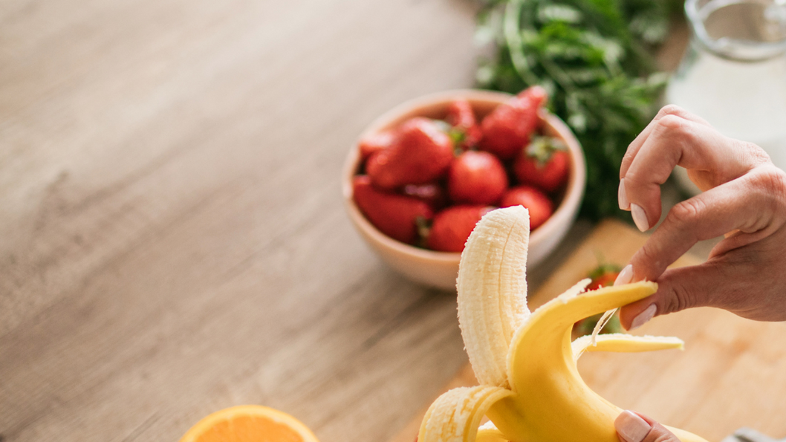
I'd like to know the width of the bowl of strawberry @ x=460, y=176. Round it. 14 cm
Set the gripper width for the pink ceramic bowl @ x=447, y=261: how wide is it? Round it. 14 cm
